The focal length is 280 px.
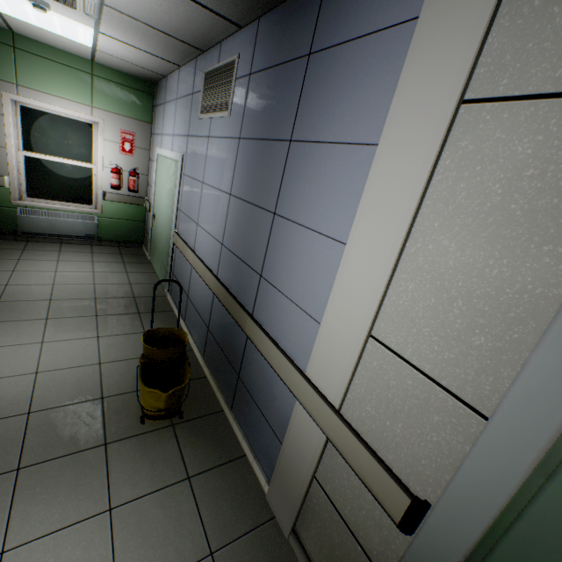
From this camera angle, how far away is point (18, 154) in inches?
192

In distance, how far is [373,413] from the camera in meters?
1.35

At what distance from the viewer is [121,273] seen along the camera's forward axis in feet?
16.4

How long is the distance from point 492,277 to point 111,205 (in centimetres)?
663

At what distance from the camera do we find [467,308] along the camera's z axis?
1.01 meters

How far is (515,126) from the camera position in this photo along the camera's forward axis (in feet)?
2.95

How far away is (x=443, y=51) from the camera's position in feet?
3.44

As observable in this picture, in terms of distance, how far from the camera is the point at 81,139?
5289mm

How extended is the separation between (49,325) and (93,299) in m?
0.78

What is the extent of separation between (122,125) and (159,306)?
3.76 m

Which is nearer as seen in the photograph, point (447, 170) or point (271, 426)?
point (447, 170)

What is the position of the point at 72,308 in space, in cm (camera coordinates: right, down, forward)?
(-275, 36, 370)

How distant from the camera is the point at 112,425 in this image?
2336 millimetres

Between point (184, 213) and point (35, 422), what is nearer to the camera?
point (35, 422)

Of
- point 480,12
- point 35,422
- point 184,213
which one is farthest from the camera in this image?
point 184,213

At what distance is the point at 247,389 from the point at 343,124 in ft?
6.77

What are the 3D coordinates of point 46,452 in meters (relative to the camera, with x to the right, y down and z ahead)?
(-1.69, 1.24, 2.03)

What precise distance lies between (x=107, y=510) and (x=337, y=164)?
2550mm

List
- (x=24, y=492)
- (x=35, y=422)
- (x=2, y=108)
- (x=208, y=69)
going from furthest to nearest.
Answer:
(x=2, y=108), (x=208, y=69), (x=35, y=422), (x=24, y=492)

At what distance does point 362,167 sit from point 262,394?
5.71ft

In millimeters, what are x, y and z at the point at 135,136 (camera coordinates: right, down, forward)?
(-2879, -2861, 5566)

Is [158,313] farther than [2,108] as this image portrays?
No

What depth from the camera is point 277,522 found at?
6.43 feet
